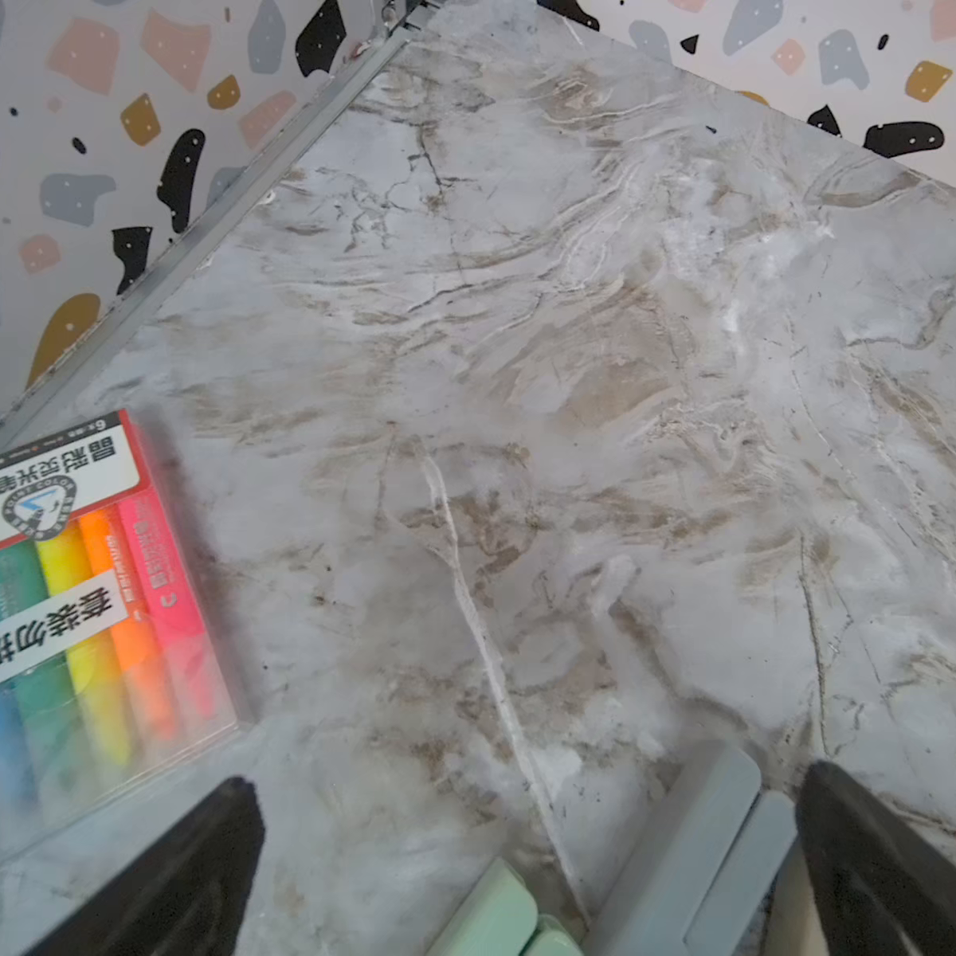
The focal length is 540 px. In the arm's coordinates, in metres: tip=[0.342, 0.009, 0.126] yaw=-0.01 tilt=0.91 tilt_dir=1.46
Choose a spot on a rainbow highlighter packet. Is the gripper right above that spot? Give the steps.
Rainbow highlighter packet: pixel (62, 675)
Going straight down, the gripper lands at: (479, 783)
Error right in the picture ≈ -0.147 m
Error up in the picture ≈ 0.033 m
Picture right, in the arm's axes = (cos(yaw), sin(yaw)) = (cos(-0.01), sin(-0.01)) = (1.000, -0.010)
Picture up, in the arm's axes = (-sin(yaw), cos(yaw)) = (0.010, 1.000)
Move = error right · picture right + error up · picture up = -0.147 · (1.000, -0.010) + 0.033 · (0.010, 1.000) = (-0.147, 0.034) m
Goal = tip + move = (0.342, 0.009) + (-0.147, 0.034) = (0.195, 0.043) m
Distance to move = √((-0.147)² + 0.034²) = 0.151 m
Lined up (within 0.02 m)? 0.151 ≥ 0.02, so no
